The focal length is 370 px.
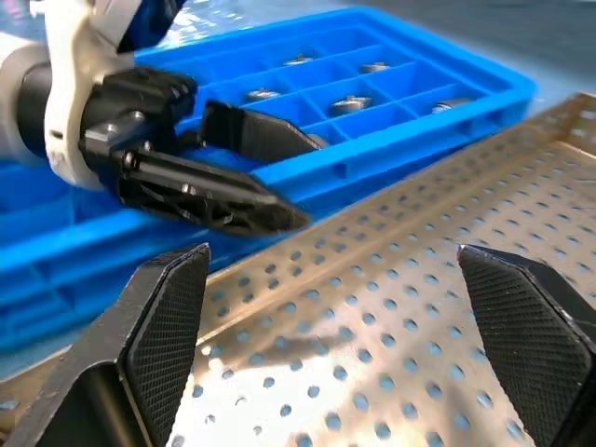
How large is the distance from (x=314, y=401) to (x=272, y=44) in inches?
11.79

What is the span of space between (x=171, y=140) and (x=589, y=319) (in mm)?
166

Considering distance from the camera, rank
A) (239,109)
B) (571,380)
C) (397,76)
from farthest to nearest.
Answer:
(397,76) → (239,109) → (571,380)

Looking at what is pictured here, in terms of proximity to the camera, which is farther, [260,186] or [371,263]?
[371,263]

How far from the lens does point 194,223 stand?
0.142 metres

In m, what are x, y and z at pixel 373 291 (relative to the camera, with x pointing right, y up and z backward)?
(0.041, -0.034, -0.186)

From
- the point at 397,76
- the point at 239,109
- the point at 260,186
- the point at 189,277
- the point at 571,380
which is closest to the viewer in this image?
the point at 571,380

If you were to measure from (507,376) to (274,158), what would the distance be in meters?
0.157

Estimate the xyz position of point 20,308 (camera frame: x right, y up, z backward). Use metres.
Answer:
(-0.123, -0.037, -0.162)

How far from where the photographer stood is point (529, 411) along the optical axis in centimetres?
7.2

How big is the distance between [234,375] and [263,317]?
0.030 metres

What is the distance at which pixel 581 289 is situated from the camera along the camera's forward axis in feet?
0.597

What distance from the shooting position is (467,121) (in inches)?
8.33

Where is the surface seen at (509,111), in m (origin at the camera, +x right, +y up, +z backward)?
(0.133, 0.071, -0.222)

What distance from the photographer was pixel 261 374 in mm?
157

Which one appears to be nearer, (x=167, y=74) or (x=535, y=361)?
(x=535, y=361)

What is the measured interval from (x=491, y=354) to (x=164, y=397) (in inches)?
2.95

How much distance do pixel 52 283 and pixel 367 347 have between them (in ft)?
0.462

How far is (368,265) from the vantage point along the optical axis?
197 mm

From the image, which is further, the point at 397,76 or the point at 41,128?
the point at 397,76

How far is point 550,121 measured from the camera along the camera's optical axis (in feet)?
0.824

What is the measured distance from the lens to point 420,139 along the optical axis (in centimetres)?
20.2

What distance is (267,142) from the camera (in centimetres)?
20.3
